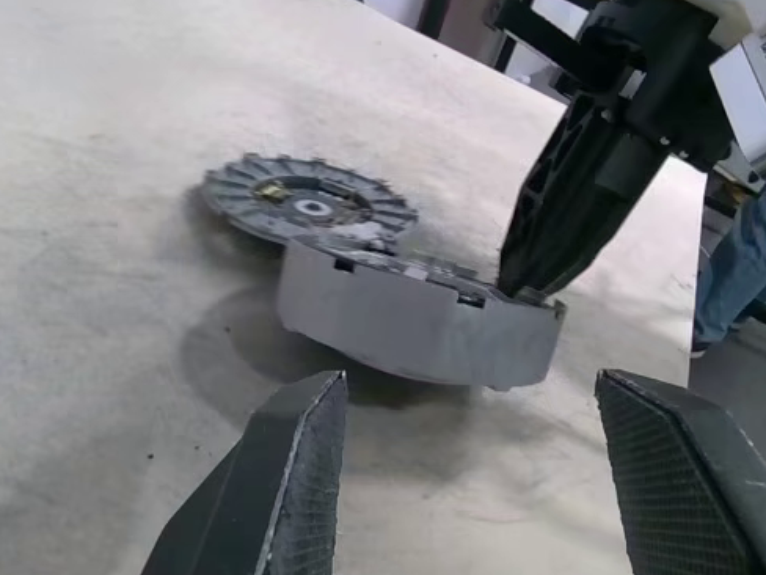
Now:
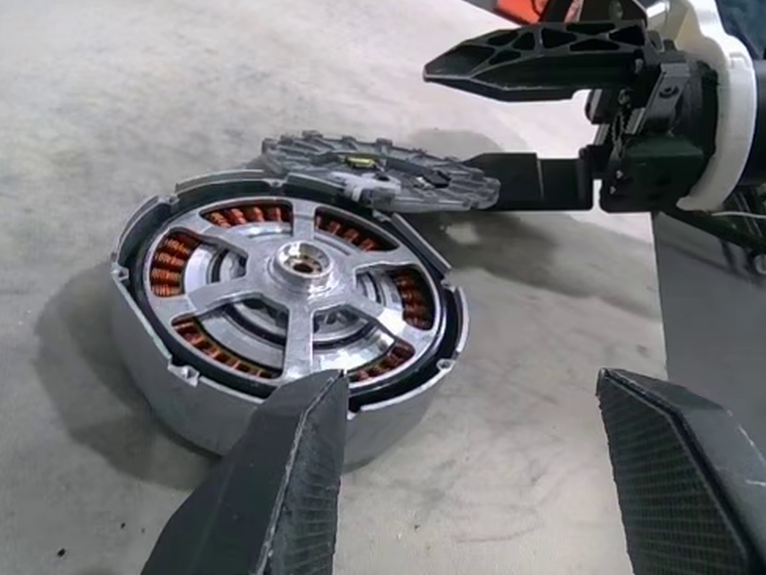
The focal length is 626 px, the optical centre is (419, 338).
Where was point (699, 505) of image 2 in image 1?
on the gripper
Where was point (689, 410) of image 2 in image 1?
on the gripper
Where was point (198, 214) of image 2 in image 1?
moved
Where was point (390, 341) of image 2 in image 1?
moved
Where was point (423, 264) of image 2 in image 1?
moved
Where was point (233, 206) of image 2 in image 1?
moved
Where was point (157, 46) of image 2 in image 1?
[277, 115]
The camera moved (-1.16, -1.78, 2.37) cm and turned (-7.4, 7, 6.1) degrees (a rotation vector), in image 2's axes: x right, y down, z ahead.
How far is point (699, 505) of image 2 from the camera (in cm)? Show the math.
Same point in image 1: it moves with the camera, so can't triangulate
Depth by eye: about 6.8 cm
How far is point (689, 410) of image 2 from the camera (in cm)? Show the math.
Same point in image 1: it moves with the camera, so can't triangulate
Depth by eye: about 7.8 cm
